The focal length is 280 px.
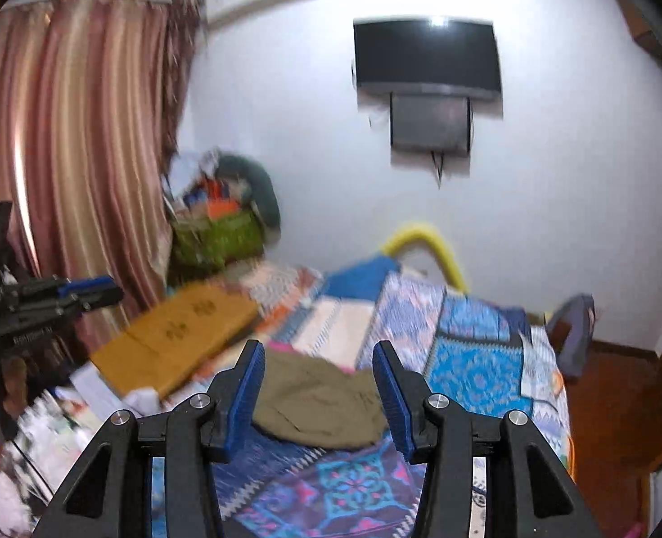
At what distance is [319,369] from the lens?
0.52 metres

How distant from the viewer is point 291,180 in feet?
5.37

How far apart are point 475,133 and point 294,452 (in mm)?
1450

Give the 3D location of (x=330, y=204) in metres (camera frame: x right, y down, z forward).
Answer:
(-0.001, -0.380, 1.596)

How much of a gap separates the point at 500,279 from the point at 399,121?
3.263 feet

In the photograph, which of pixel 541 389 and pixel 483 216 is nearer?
pixel 541 389

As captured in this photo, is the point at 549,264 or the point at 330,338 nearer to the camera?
the point at 330,338

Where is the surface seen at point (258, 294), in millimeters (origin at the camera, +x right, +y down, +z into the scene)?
(-261, 92, 981)

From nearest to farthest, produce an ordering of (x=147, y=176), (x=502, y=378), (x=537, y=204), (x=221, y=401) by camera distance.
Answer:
(x=221, y=401) → (x=502, y=378) → (x=537, y=204) → (x=147, y=176)

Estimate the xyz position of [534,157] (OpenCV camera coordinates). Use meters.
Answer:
(1.022, -0.566, 1.024)

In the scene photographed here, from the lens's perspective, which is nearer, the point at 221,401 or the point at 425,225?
the point at 221,401

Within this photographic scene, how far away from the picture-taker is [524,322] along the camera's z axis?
2.361ft

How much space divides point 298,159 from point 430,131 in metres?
0.79

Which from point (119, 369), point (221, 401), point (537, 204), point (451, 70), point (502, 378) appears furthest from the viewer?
point (537, 204)

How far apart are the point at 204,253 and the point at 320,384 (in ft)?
4.14

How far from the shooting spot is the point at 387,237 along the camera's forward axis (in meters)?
1.53

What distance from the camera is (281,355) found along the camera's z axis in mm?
583

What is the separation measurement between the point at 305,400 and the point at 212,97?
80.81 inches

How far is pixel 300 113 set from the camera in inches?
56.74

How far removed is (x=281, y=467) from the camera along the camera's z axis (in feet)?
1.06

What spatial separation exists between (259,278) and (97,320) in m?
1.06

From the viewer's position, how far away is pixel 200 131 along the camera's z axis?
174.6 centimetres

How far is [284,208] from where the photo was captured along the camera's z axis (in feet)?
5.66
